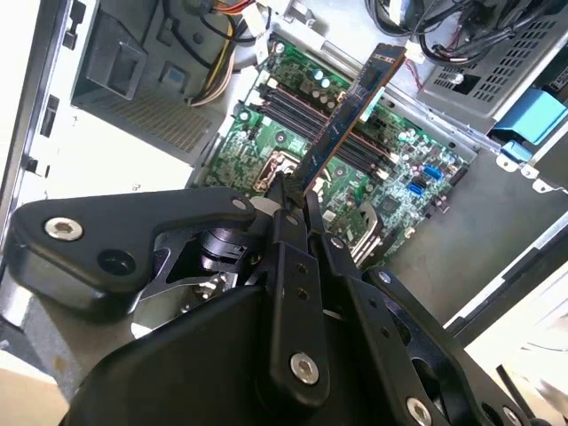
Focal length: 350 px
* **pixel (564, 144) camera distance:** 280 mm
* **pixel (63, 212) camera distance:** 71 mm
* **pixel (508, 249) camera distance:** 294 mm
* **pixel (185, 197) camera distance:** 98 mm
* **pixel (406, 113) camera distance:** 365 mm
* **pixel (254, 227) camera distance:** 113 mm
